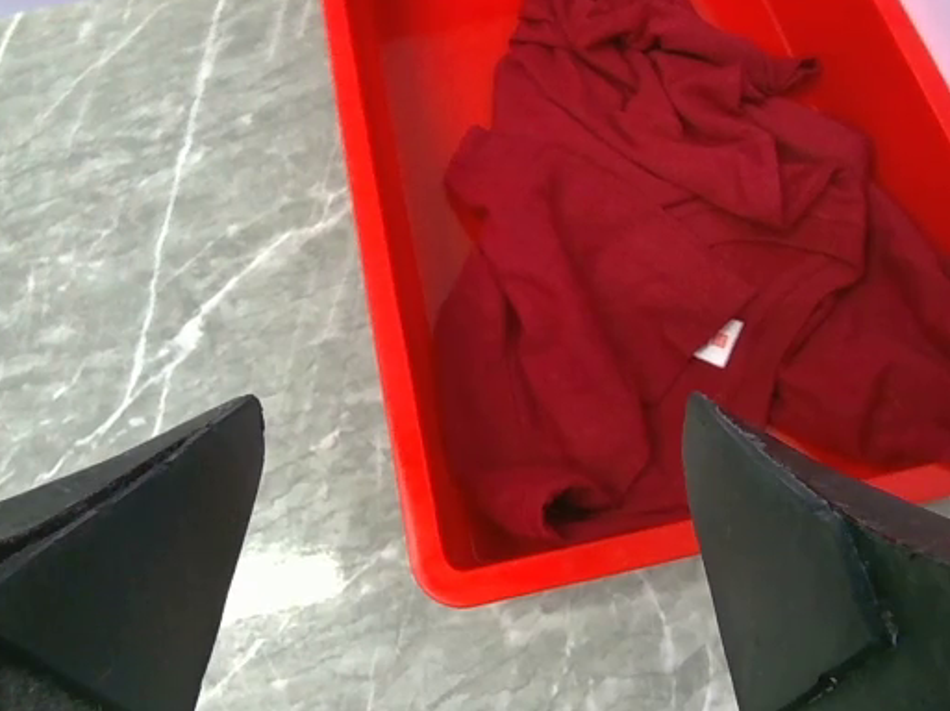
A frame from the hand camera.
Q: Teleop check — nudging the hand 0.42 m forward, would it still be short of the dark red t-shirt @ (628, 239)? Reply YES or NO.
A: NO
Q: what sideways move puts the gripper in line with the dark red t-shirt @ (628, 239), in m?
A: 0.075 right
